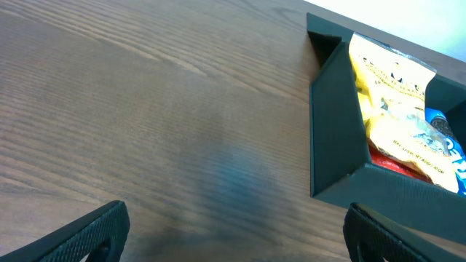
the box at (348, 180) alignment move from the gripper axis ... right by 10 centimetres, then down by 5 centimetres
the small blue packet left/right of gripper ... right
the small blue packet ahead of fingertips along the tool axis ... 22 centimetres
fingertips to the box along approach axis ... 9 centimetres
